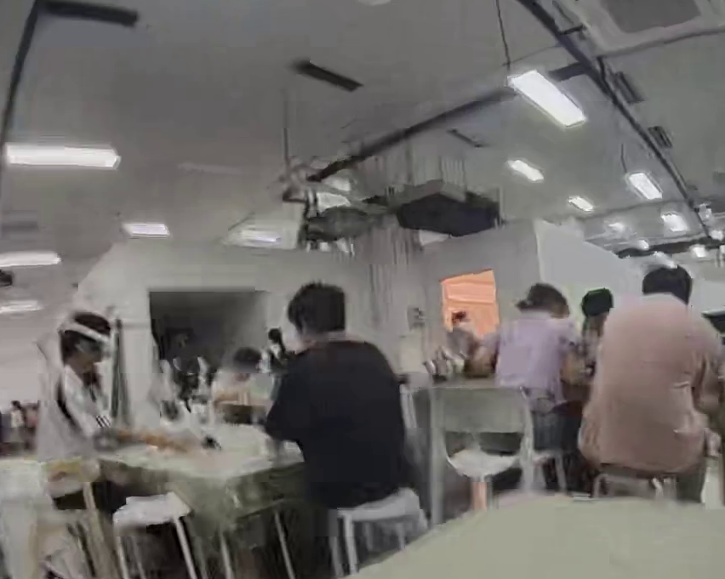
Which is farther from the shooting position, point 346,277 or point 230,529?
point 346,277

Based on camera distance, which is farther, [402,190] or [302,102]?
[402,190]

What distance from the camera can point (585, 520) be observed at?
3.042 ft

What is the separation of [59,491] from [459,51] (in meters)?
4.698

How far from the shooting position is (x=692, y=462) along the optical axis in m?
1.199

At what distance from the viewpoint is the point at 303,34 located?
163.15 inches

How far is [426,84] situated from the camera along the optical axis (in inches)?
195.69

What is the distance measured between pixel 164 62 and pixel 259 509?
4.141 m

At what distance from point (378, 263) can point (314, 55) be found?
12.099 ft

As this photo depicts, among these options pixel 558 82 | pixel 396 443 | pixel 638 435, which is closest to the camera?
pixel 638 435

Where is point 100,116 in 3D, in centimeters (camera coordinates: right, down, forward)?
(-270.9, -194.0, 455.3)

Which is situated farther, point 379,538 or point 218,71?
point 218,71

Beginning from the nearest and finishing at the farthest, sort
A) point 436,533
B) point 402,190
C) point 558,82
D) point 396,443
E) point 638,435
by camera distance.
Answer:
1. point 436,533
2. point 638,435
3. point 396,443
4. point 558,82
5. point 402,190

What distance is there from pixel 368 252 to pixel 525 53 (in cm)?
392.6

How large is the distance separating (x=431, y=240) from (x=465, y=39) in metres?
3.734

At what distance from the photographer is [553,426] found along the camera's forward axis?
1.690 meters

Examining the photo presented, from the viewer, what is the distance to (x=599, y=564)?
692 millimetres

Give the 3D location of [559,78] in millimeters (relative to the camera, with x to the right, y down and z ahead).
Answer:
(1727, -2112, 4189)

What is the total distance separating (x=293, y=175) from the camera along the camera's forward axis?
660.9 cm

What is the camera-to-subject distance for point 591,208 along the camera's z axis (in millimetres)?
7330

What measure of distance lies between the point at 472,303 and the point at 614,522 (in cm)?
613.7

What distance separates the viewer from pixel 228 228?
6.769 m

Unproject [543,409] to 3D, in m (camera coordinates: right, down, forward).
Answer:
(0.692, 0.444, 1.724)
